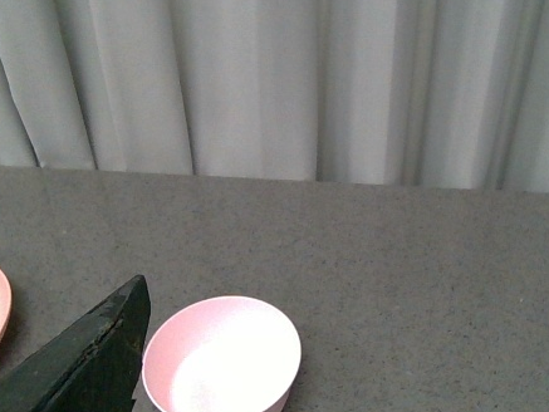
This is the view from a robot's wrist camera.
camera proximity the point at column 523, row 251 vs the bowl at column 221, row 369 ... bowl at column 221, row 369
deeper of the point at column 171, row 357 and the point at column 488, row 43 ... point at column 488, row 43
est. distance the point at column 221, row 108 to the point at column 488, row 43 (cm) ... 33.6
